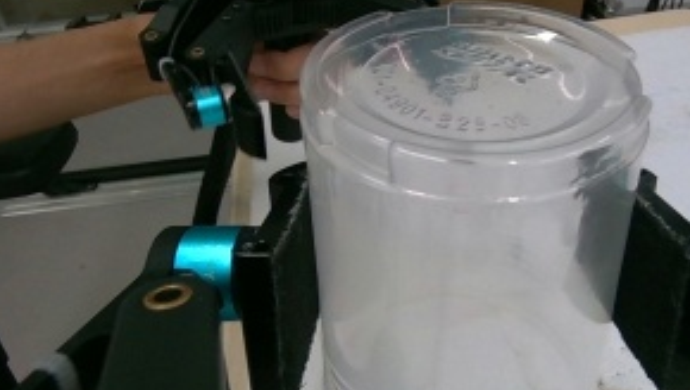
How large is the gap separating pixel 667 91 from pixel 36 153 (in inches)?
21.08

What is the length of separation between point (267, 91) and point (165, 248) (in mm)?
222

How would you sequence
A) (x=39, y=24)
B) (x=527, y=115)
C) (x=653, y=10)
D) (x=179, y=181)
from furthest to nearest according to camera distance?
(x=39, y=24) → (x=179, y=181) → (x=653, y=10) → (x=527, y=115)

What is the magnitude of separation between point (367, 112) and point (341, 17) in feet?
0.632

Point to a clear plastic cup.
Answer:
(474, 184)

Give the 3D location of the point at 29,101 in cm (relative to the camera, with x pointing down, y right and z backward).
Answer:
(-6.4, -21.1, -37.0)

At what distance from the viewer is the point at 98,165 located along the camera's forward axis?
162.4 cm

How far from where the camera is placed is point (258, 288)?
0.076 meters

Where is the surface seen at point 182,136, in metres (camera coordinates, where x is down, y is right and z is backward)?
(-0.186, -0.509, -1.692)

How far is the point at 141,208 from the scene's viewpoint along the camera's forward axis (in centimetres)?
140.1

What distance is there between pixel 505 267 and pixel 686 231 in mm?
29

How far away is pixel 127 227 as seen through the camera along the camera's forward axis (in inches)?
52.97

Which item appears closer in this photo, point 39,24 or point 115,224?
point 115,224

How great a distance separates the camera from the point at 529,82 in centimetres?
7.5

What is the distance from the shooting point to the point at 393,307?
0.252 ft

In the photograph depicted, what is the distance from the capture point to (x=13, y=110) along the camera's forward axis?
37.4 centimetres

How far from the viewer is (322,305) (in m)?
0.093

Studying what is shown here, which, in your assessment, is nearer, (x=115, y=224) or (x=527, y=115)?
(x=527, y=115)
